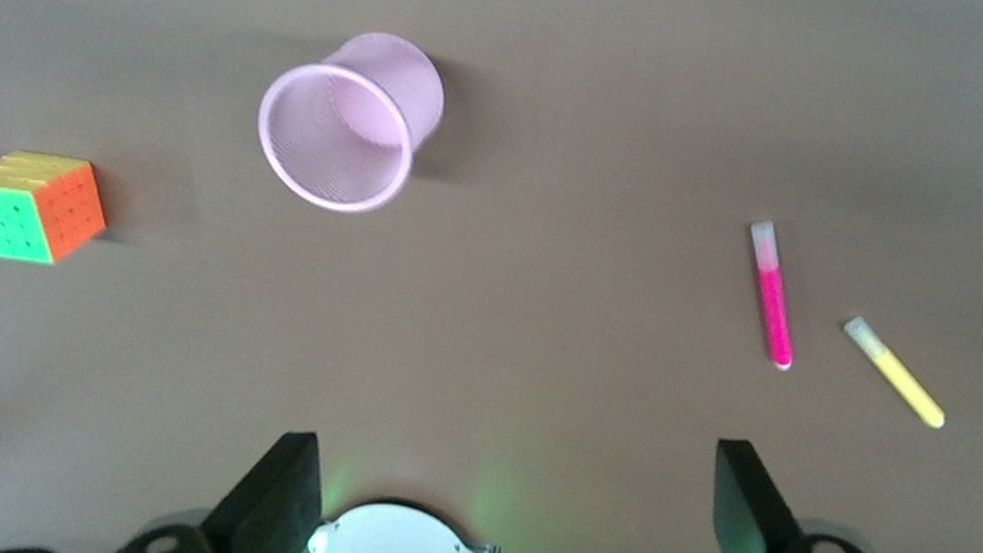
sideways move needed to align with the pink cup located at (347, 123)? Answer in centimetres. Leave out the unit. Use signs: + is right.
-14.1
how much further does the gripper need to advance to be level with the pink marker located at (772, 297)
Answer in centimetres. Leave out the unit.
34.6
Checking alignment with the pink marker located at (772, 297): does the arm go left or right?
right
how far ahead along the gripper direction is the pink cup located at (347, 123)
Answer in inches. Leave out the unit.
12.8
